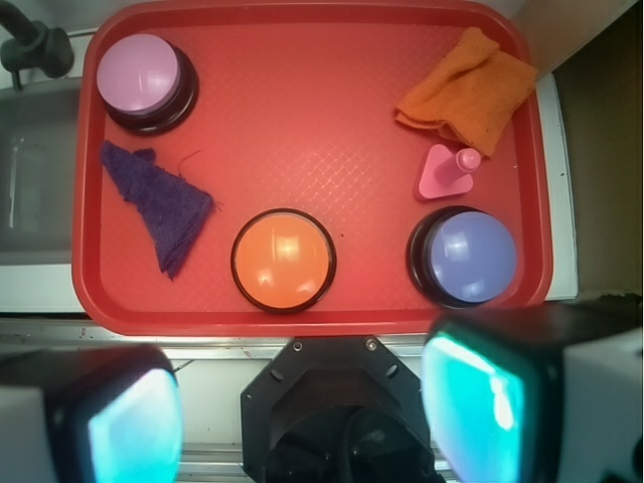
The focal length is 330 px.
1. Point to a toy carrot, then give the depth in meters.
Not in the image
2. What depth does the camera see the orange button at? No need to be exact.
0.24 m
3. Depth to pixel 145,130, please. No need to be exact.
0.27 m
